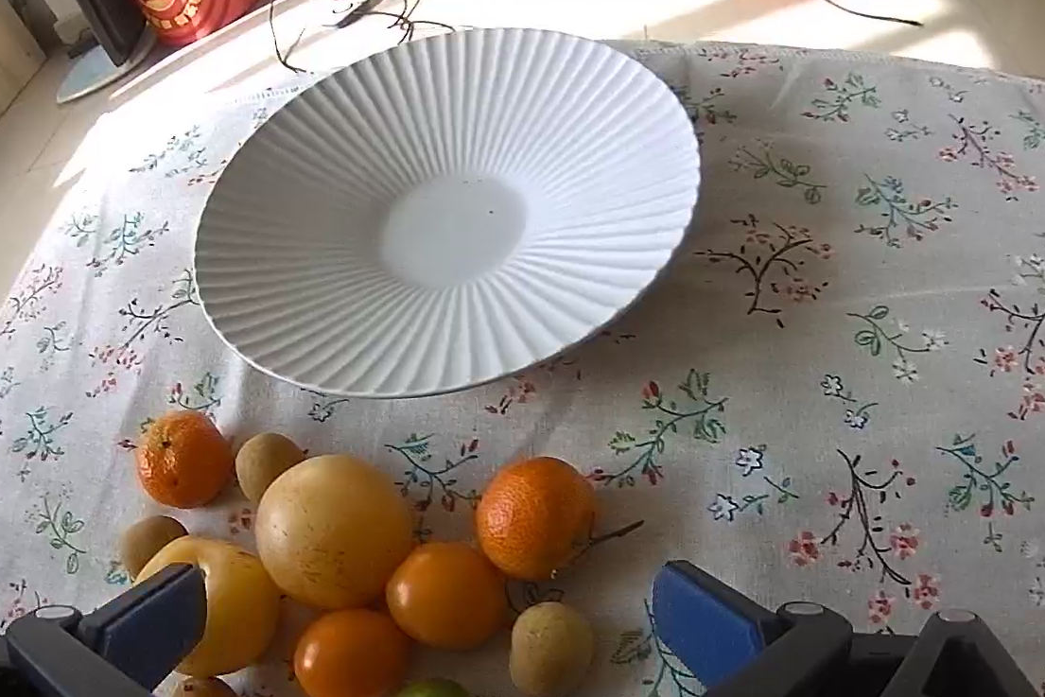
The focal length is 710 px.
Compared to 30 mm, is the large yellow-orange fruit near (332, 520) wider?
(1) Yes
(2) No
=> 1
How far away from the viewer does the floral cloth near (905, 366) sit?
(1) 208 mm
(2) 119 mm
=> 1
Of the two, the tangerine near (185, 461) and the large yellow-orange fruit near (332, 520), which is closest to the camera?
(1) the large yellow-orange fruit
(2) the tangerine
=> 1
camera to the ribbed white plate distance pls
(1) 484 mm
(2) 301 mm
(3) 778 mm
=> 2
